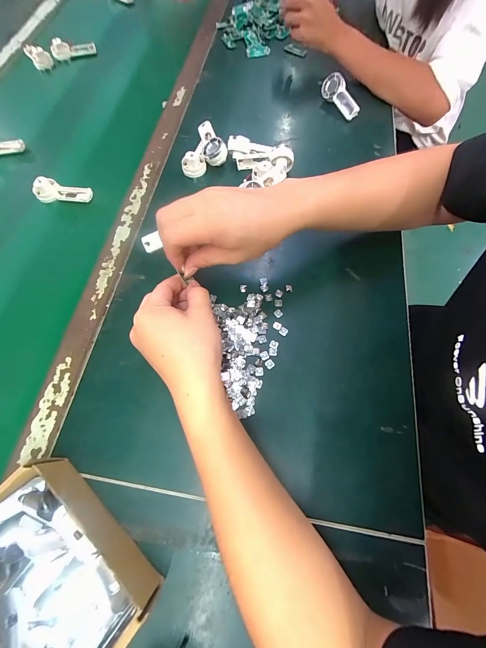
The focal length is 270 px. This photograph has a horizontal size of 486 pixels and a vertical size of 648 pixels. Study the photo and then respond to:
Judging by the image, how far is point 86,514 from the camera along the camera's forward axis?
0.824 feet

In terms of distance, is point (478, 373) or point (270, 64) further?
point (270, 64)

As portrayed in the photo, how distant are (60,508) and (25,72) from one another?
815mm

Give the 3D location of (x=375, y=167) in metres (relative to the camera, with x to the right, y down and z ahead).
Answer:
(0.160, -0.188, 0.328)

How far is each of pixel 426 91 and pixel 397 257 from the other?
0.38 metres

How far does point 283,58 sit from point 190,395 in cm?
73.2

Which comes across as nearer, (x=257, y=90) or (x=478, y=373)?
(x=478, y=373)

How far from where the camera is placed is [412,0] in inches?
21.47

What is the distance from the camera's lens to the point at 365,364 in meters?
0.34

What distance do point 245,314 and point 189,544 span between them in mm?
256

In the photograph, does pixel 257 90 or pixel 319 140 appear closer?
pixel 319 140

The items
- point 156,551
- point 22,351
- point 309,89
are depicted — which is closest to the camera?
point 156,551

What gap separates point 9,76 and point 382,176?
75.5 cm

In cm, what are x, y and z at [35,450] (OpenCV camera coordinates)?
(-23.3, 14.3, 30.6)

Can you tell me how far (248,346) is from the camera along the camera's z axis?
348mm

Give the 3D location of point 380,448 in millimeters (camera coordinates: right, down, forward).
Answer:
(154, 140, 306)

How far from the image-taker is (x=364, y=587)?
0.26 m

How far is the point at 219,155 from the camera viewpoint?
44.4 centimetres

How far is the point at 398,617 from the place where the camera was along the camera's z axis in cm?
24.8

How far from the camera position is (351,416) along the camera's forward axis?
0.32m

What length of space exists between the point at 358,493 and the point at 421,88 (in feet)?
2.23

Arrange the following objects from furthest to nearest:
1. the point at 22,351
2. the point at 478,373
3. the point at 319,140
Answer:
the point at 319,140 > the point at 22,351 > the point at 478,373

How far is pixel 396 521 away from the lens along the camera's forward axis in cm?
27.8
